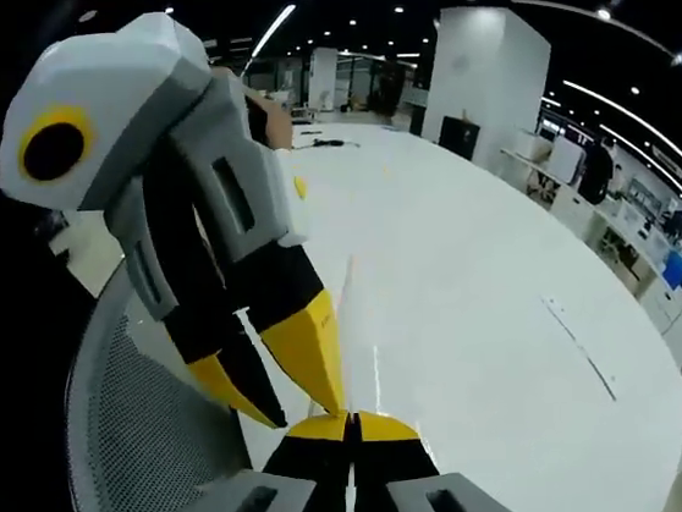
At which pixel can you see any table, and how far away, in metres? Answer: (484, 291), 0.425 metres
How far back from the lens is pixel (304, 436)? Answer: Approximately 0.076 metres
